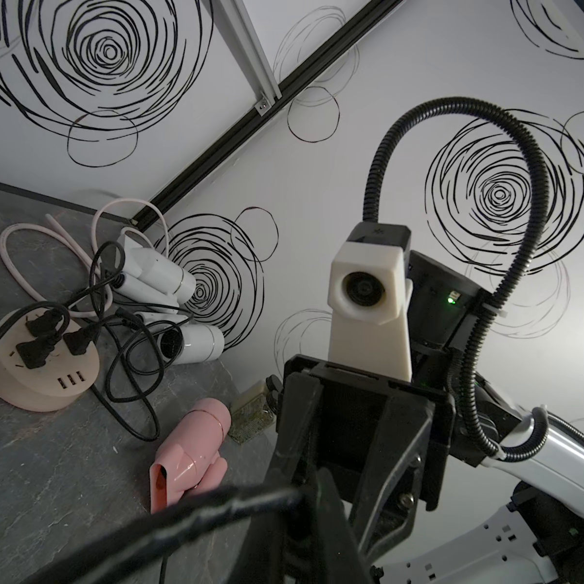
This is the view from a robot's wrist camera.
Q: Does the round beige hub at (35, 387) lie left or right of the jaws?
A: left
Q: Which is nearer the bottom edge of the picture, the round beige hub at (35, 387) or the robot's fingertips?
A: the robot's fingertips
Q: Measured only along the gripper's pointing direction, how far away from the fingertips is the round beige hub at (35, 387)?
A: 18.7 centimetres
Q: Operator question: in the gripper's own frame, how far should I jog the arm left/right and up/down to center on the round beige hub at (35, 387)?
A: left: 25.9 centimetres, down: 13.2 centimetres
